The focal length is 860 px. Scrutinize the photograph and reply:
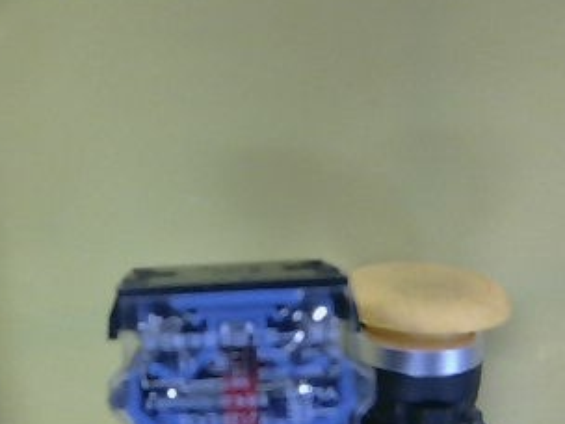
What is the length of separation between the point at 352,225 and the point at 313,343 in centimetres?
9.2

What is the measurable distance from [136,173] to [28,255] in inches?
1.28

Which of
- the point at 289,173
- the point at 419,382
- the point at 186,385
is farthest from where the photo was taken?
the point at 289,173

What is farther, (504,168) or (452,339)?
(504,168)

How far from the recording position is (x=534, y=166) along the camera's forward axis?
222mm

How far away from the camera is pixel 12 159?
0.20 metres

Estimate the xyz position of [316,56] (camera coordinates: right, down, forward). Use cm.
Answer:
(0.8, -3.7, 20.8)

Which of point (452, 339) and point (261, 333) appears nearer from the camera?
point (261, 333)

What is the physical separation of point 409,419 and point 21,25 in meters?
0.12

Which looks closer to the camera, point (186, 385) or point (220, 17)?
point (186, 385)

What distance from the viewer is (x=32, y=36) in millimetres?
195

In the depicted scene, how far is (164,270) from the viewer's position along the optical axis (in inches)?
5.44

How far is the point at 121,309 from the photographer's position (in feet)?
0.41

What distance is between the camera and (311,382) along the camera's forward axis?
12.3cm

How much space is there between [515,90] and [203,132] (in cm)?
7.7

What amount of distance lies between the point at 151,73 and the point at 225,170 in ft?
0.09

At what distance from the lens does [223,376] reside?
4.79 inches

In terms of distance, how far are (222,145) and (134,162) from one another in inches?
0.83

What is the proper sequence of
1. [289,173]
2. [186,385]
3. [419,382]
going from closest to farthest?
1. [186,385]
2. [419,382]
3. [289,173]

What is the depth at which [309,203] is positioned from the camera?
0.21 m

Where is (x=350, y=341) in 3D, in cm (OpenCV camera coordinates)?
(1.0, 1.9, 12.7)

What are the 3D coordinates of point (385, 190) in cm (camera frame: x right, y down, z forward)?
(2.5, -0.5, 21.5)

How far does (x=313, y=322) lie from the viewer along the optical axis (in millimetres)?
125
